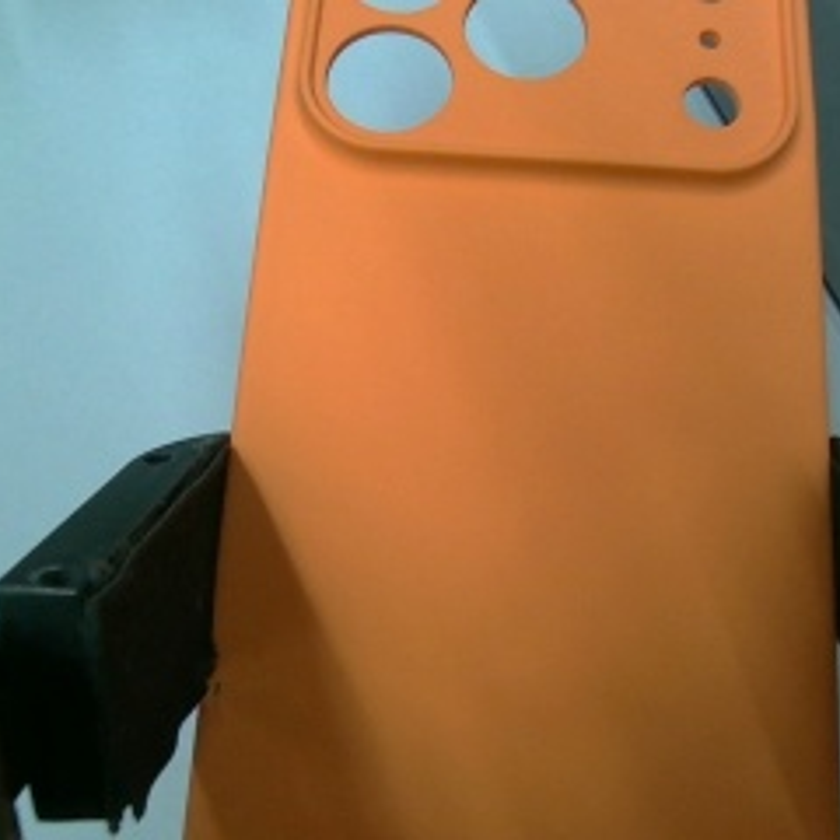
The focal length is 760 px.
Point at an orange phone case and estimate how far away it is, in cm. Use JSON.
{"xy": [526, 610], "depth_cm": 7.7}
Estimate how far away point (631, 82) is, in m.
0.089
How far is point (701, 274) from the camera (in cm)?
8.4
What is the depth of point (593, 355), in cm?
8.2
